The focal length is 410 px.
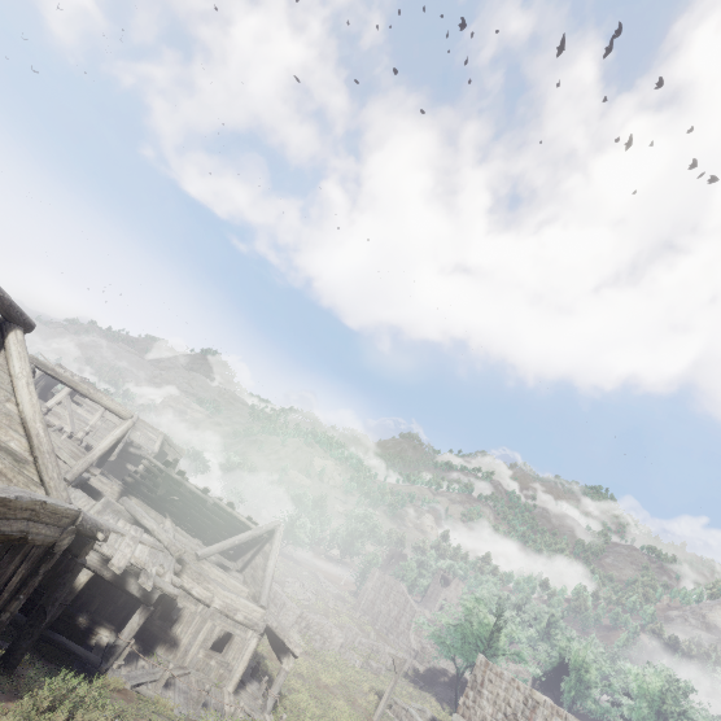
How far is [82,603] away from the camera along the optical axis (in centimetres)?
1448

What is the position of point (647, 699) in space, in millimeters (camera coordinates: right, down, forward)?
(27461, 32527, 37685)

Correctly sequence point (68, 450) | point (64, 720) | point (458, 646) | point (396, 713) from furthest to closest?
point (458, 646) → point (396, 713) → point (68, 450) → point (64, 720)

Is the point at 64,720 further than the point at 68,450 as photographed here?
No

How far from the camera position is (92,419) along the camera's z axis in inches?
1115

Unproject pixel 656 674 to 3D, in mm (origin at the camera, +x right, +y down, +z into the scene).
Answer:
(28955, 30841, 38628)

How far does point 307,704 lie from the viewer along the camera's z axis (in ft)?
65.6

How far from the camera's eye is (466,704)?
20213 mm

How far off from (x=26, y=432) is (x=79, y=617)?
9.27 metres

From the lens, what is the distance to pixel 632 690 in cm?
3769

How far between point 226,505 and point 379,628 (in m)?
39.0

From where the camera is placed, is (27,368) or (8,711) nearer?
(8,711)

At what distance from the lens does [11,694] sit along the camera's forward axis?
335 inches

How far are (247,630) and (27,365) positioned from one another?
43.4 feet

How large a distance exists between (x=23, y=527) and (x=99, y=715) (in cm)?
659

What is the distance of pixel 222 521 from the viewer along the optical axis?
74.5 ft

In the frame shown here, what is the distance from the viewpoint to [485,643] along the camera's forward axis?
32.8 m

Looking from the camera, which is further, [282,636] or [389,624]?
[389,624]

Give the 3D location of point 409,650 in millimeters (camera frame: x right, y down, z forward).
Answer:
(5427, 32393, 44491)

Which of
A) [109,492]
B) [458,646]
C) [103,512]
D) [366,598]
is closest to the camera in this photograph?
[103,512]

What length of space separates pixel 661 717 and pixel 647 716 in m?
1.17

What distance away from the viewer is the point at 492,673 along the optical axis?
804 inches

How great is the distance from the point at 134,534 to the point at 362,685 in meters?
19.8
